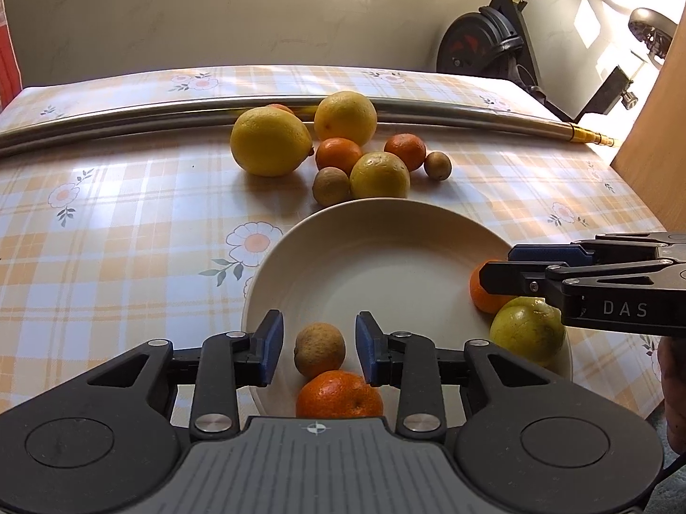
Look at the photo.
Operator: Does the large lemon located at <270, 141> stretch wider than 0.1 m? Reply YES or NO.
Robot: NO
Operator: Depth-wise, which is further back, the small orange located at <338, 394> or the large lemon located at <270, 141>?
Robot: The large lemon
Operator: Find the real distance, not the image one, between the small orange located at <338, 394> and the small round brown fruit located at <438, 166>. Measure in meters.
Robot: Roughly 0.228 m
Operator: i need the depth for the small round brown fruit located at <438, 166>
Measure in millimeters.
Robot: Roughly 298 mm
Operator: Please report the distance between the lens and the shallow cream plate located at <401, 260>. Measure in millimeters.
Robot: Roughly 238 mm
